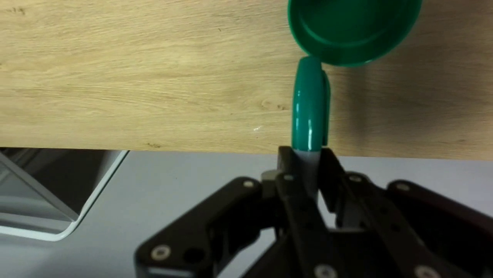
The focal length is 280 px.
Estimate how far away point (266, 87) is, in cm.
34.7
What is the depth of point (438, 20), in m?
0.253
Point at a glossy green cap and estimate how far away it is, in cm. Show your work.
Position in the image: (312, 88)
Opposite edges: (308, 151), (313, 56)
Size in the image = sqrt((313 - 308)**2 + (151 - 56)**2) = 95 px
Physical size ~ 5.4 cm
Distance from the camera = focal length * physical size / size in the image = 280 * 5.4 / 95 = 15.9 cm
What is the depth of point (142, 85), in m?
0.391
